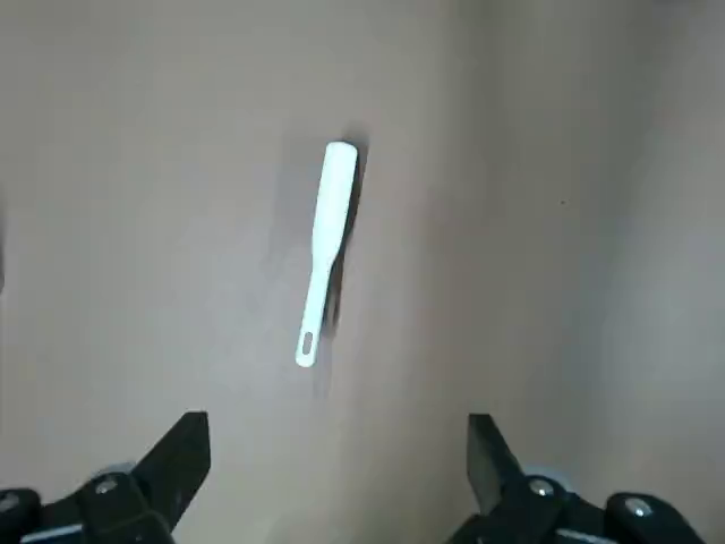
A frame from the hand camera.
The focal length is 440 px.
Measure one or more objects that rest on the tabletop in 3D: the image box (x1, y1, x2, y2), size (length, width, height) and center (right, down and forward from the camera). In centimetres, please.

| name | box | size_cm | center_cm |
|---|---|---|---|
| white plastic spatula | [296, 142, 358, 367] | [26.6, 3.9, 7.2] | [-4.8, -2.3, 55.6] |

